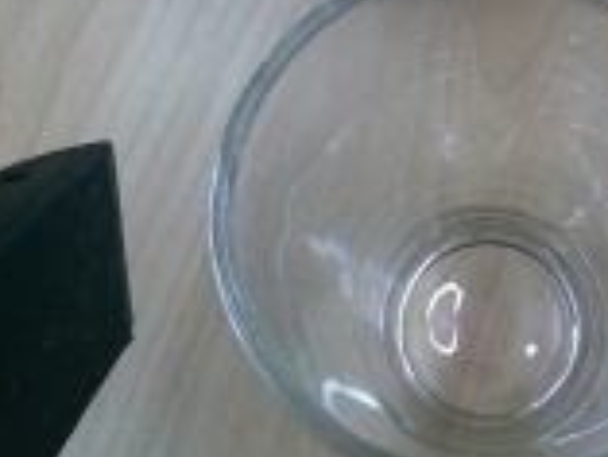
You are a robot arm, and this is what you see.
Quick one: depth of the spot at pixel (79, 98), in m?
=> About 0.230 m.
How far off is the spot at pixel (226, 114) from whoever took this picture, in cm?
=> I'd estimate 22.1 cm.
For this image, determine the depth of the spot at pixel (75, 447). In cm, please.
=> The camera is 20.7 cm from the spot at pixel (75, 447).
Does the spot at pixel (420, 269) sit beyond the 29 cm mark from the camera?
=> no
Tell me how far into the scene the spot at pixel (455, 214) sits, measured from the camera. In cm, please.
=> Close to 18.8 cm.
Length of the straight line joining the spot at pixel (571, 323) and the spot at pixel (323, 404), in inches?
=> I'd say 4.4 in.
